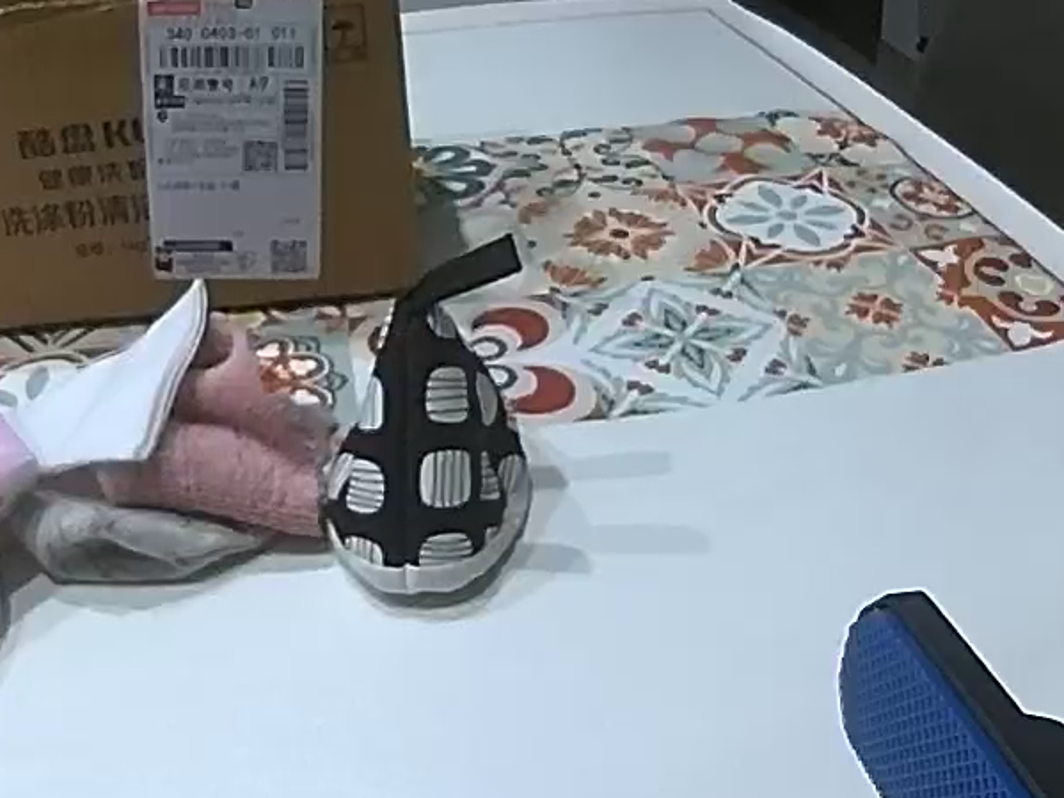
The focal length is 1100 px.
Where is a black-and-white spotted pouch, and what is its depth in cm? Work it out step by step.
Pixel: (428, 489)
Endpoints: (416, 285), (429, 603)
Size in pixels = sqrt((429 - 416)^2 + (603 - 285)^2) = 318 px
Physical size: about 9.3 cm
Depth = focal length * physical size / size in pixels = 1100 * 9.3 / 318 = 32.2 cm
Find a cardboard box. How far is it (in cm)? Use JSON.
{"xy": [15, 105], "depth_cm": 42.7}
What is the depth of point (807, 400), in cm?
39.1
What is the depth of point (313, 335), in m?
0.462
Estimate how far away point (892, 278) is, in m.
0.463
